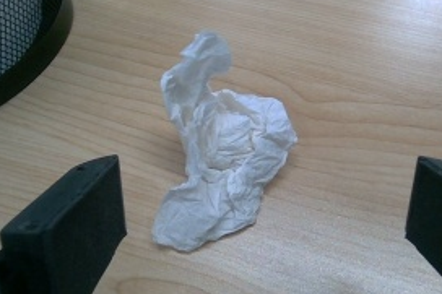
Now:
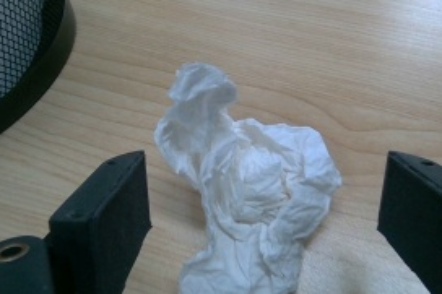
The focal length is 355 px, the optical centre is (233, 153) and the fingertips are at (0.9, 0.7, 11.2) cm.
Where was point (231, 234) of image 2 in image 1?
[204, 177]
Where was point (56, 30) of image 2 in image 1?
[55, 14]
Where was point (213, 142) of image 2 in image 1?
[204, 99]
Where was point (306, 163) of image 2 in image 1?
[269, 122]
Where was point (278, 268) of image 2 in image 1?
[241, 205]
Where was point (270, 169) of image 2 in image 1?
[240, 125]
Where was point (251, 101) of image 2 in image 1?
[226, 77]
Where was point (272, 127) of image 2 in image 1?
[243, 96]
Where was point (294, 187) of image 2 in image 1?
[258, 141]
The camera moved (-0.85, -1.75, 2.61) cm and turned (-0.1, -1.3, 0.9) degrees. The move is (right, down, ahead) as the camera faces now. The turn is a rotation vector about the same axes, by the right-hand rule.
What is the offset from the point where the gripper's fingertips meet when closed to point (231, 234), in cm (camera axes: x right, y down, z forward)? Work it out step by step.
In image 1: (204, 177)
Lens distortion: small
With the camera's turn undone = (204, 177) rotated by (0.1, 1.3, -0.9) degrees = (212, 177)
Disparity in y = 177 − 234 = -57 px
Pixels from centre = 177 − 153 = 24 px
Depth = (focal length × move down − pixels from centre × move ahead) / disparity = (355 × (-1.75) − 24 × 2.61) / (-57) = (-621.25 − 62.64) / (-57) = -683.89 / (-57) = 12.0 cm
Right of the camera = (x − centre x) × depth / focal length = (231 − 233) × 12.0 / 355 = -0.1 cm
Down from the camera = (y − centre y) × depth / focal length = (234 − 153) × 12.0 / 355 = 2.7 cm
From the fingertips = (right, down, depth) − fingertips = (-0.1, 2.7, 12.0) − (0.9, 0.7, 11.2) = (-1.0, 2.0, 0.8) cm
Between the fingers? no
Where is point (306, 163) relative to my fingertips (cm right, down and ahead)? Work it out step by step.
In image 1: (269, 122)
Lens distortion: small
With the camera's turn undone = (269, 122) rotated by (0.1, 1.3, -0.9) degrees = (277, 121)
Disparity in y = 121 − 163 = -42 px
Pixels from centre = 121 − 153 = -32 px
Depth = (focal length × move down − pixels from centre × move ahead) / disparity = (355 × (-1.75) − (-32) × 2.61) / (-42) = (-621.25 − (-83.52)) / (-42) = -537.73 / (-42) = 12.8 cm
Right of the camera = (x − centre x) × depth / focal length = (306 − 233) × 12.8 / 355 = 2.6 cm
Down from the camera = (y − centre y) × depth / focal length = (163 − 153) × 12.8 / 355 = 0.4 cm
From the fingertips = (right, down, depth) − fingertips = (2.6, 0.4, 12.8) − (0.9, 0.7, 11.2) = (1.7, -0.3, 1.6) cm
Between the fingers? no
